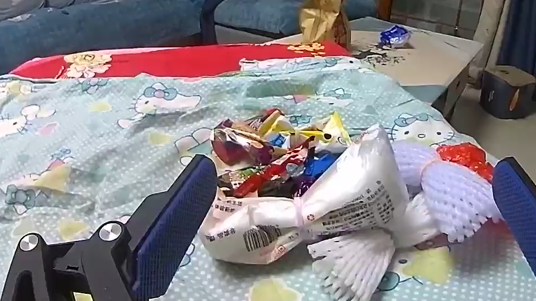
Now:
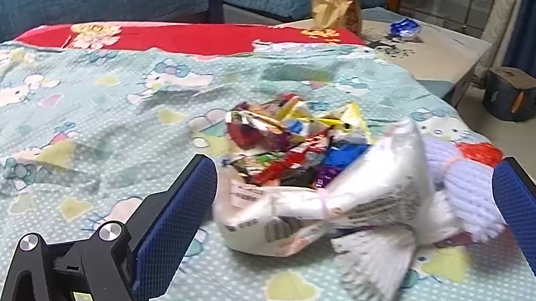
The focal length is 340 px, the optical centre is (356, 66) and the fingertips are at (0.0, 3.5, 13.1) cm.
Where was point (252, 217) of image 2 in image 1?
[230, 227]
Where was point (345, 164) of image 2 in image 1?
[321, 172]
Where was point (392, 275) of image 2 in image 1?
[368, 278]
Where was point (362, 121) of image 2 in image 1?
[343, 131]
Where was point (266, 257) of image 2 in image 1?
[248, 265]
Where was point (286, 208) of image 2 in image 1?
[263, 218]
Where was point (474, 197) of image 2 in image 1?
[449, 197]
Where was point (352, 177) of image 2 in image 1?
[325, 185]
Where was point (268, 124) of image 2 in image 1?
[250, 140]
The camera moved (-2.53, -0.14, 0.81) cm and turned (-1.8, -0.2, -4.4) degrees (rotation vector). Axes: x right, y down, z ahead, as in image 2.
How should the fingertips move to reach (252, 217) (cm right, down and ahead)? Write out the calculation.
Match in image 1: (230, 227)
Lens distortion: too large to triangulate
Depth by eye ≈ 19.4 cm
Right of the camera ≈ -6.6 cm
Down from the camera ≈ 9.7 cm
From the fingertips = (right, down, depth) - fingertips = (-6.6, 9.7, 19.4) - (0.0, 3.5, 13.1) = (-6.6, 6.2, 6.3) cm
Between the fingers? no
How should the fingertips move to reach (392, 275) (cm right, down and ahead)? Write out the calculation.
Match in image 1: (368, 278)
Lens distortion: too large to triangulate
Depth by eye ≈ 19.0 cm
Right of the camera ≈ 2.4 cm
Down from the camera ≈ 13.6 cm
From the fingertips = (right, down, depth) - fingertips = (2.4, 13.6, 19.0) - (0.0, 3.5, 13.1) = (2.4, 10.1, 5.9) cm
Between the fingers? no
